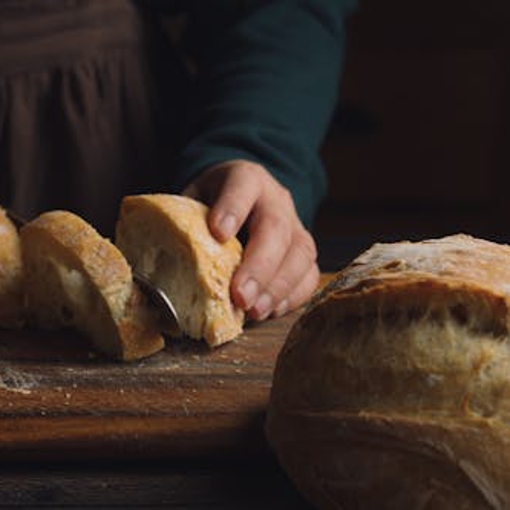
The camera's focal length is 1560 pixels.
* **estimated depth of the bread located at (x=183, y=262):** 38 inches
